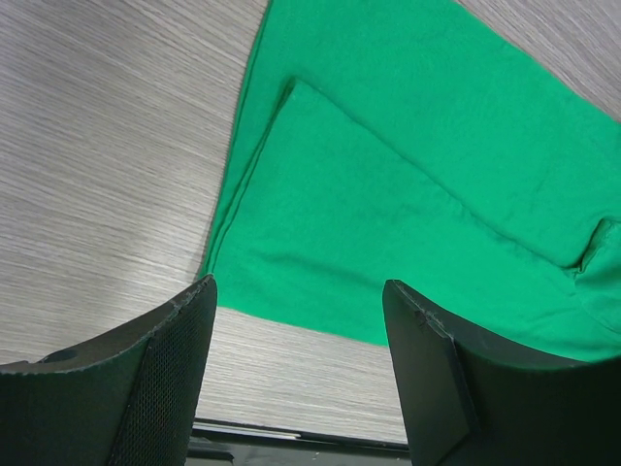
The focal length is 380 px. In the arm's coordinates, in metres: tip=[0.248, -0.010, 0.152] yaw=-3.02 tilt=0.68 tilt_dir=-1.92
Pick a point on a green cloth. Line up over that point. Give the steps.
Green cloth: pixel (406, 149)
Spot straight below the gripper: (238, 210)
Offset right in the image ≈ 0.138 m
Offset up in the image ≈ 0.040 m
Image right, in the arm's axes = (cos(yaw), sin(yaw)) = (cos(-3.02), sin(-3.02)) = (-0.993, -0.121)
Image up, in the arm's axes = (-sin(yaw), cos(yaw)) = (0.121, -0.993)
Move = offset right × image right + offset up × image up = 0.138 × (-0.993, -0.121) + 0.040 × (0.121, -0.993) = (-0.132, -0.056) m
Goal = tip + move = (0.248, -0.010) + (-0.132, -0.056) = (0.116, -0.066) m
Length of the move = √((-0.132)² + (-0.056)²) = 0.143 m
Lined up already (within 0.02 m)? 0.143 ≥ 0.02, so no
